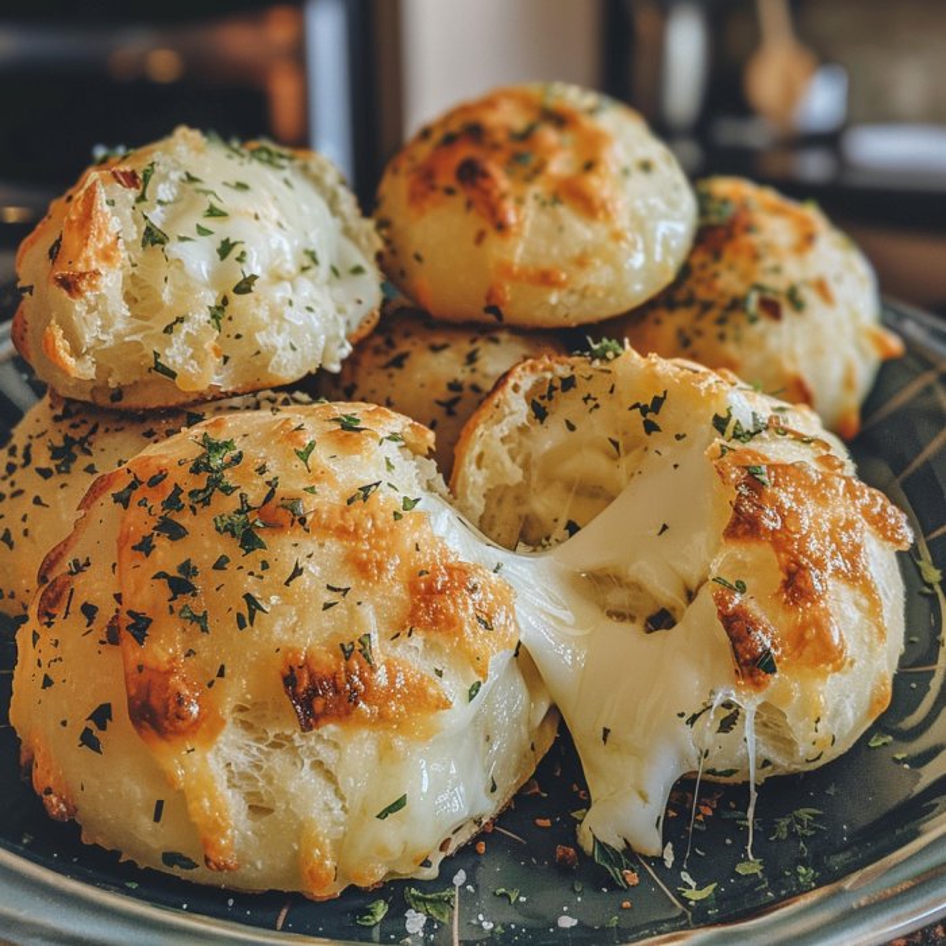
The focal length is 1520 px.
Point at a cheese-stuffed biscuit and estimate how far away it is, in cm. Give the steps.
Position in the image: (195, 275)
Opposite edges: (16, 312), (376, 239)
Apparent span = sqrt((376 - 16)^2 + (312 - 239)^2) = 367 px
Actual span ≈ 6.0 cm
Distance from the camera = focal length * actual span / apparent span = 1520 * 6.0 / 367 = 24.9 cm
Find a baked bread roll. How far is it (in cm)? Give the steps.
Position in the image: (275, 660)
Opposite edges: (31, 615), (546, 708)
Apparent span = sqrt((546 - 31)^2 + (708 - 615)^2) = 523 px
Actual span ≈ 7.3 cm
Distance from the camera = focal length * actual span / apparent span = 1520 * 7.3 / 523 = 21.2 cm
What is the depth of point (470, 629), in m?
0.21
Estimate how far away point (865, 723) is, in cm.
22.7
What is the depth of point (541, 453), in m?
0.25
